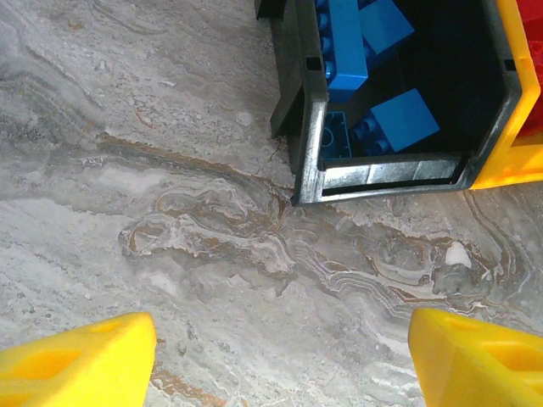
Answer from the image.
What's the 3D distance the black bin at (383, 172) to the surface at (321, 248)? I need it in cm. 6 centimetres.
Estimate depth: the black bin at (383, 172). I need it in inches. 8 inches.
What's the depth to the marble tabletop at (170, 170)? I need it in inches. 8 inches.
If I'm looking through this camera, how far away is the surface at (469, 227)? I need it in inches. 10 inches.
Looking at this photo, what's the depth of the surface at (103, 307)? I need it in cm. 18 centimetres.
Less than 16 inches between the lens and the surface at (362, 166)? Yes.
